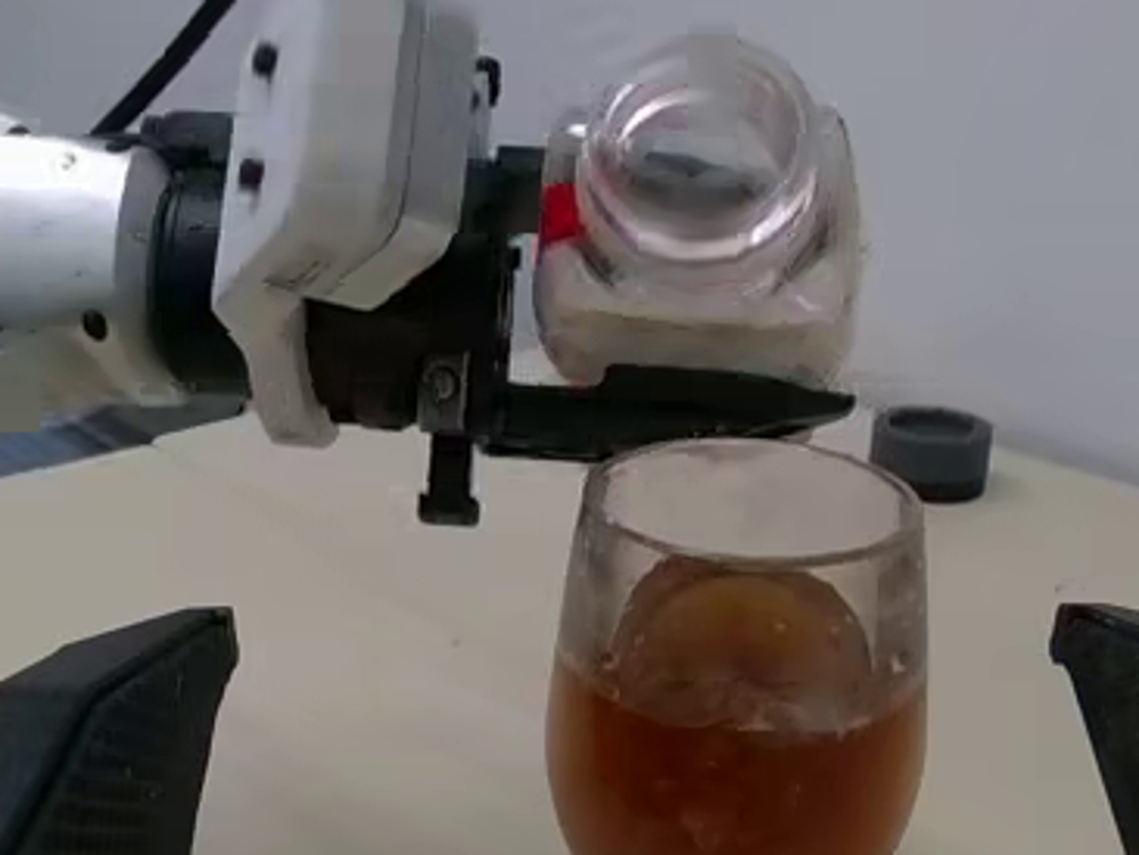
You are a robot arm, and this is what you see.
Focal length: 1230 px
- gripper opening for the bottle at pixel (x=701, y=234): 54 mm
